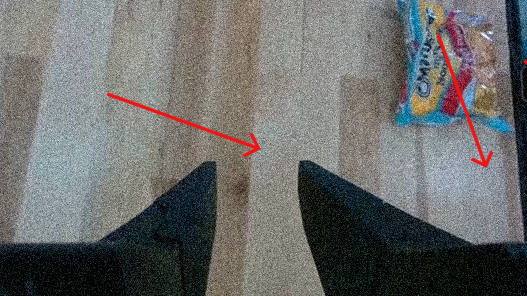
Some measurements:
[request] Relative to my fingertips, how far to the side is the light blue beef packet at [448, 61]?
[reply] 21.3cm to the right
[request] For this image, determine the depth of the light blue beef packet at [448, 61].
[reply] ~33.4cm
